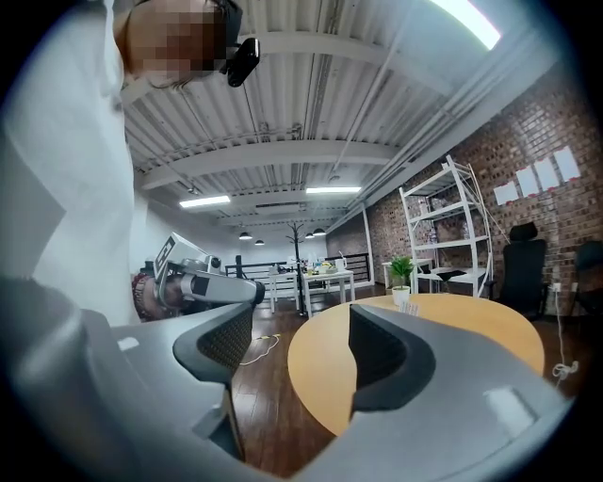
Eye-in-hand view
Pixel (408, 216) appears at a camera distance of 210.7 cm.
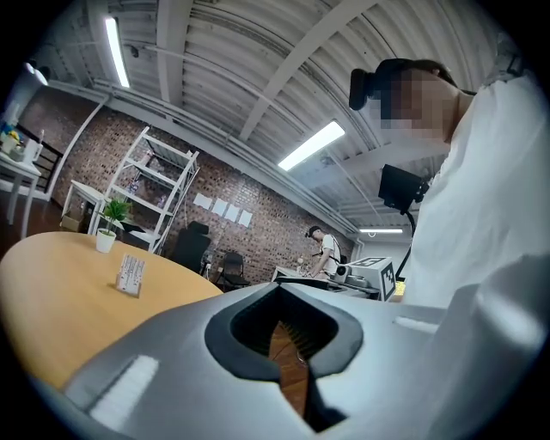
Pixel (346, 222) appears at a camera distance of 423.0 cm.
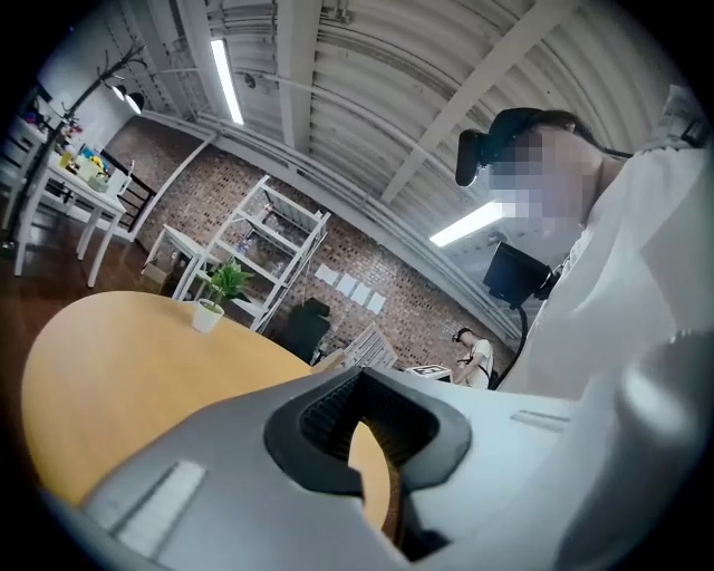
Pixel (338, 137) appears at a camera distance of 208.7 cm.
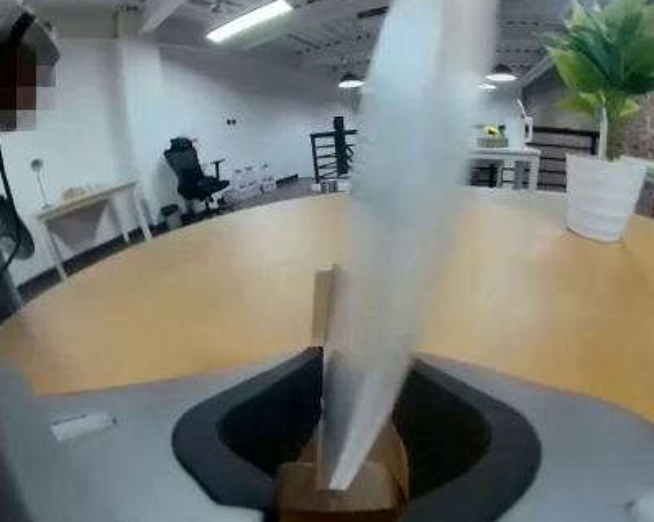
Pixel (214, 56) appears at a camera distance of 346.3 cm.
